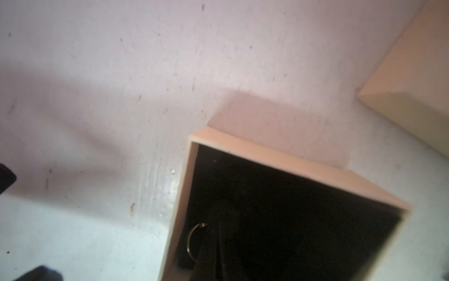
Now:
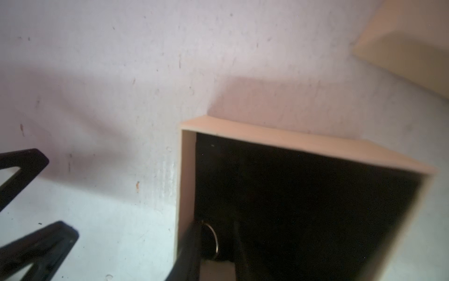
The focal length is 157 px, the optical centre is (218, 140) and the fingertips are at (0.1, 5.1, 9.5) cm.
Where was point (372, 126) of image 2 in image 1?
[368, 162]
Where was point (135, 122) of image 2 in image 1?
[136, 140]
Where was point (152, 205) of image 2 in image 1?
[147, 229]
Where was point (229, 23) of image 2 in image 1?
[248, 54]
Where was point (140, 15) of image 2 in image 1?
[153, 31]
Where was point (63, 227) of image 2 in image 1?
[46, 273]
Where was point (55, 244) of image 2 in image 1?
out of view
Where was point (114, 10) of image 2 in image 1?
[124, 21]
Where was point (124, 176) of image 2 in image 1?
[117, 197]
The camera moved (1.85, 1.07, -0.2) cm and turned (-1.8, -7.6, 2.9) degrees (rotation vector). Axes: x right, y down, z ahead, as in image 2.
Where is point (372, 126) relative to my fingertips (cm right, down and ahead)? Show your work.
In image 1: (368, 162)
Lens distortion: small
With the camera's turn undone = (368, 162) rotated by (1.8, 7.6, -2.9) degrees = (414, 151)
Parallax in x = 414 - 372 = 42 px
Pixels from centre = 414 - 218 = 196 px
Depth = (focal length * move right - pixels from centre * move ahead) / parallax = (157 * 1.85 - 196 * (-0.2)) / 42 = (290.45 - (-39.2)) / 42 = 329.65 / 42 = 7.8 cm
Right of the camera = (x - centre x) * depth / focal length = (372 - 218) * 7.8 / 157 = 7.7 cm
Down from the camera = (y - centre y) * depth / focal length = (126 - 140) * 7.8 / 157 = -0.7 cm
Offset = (right, down, depth) - fingertips = (7.7, -0.7, 7.8) - (0.1, 5.1, 9.5) = (7.6, -5.8, -1.7) cm
Between the fingers? no
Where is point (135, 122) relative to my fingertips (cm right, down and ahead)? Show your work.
In image 1: (136, 140)
Lens distortion: small
With the camera's turn undone = (136, 140) rotated by (1.8, 7.6, -2.9) degrees = (161, 139)
Parallax in x = 161 - 135 = 26 px
Pixels from centre = 161 - 218 = -57 px
Depth = (focal length * move right - pixels from centre * move ahead) / parallax = (157 * 1.85 - (-57) * (-0.2)) / 26 = (290.45 - 11.4) / 26 = 279.05 / 26 = 10.7 cm
Right of the camera = (x - centre x) * depth / focal length = (135 - 218) * 10.7 / 157 = -5.7 cm
Down from the camera = (y - centre y) * depth / focal length = (122 - 140) * 10.7 / 157 = -1.2 cm
Offset = (right, down, depth) - fingertips = (-5.7, -1.2, 10.7) - (0.1, 5.1, 9.5) = (-5.8, -6.3, 1.2) cm
Between the fingers? no
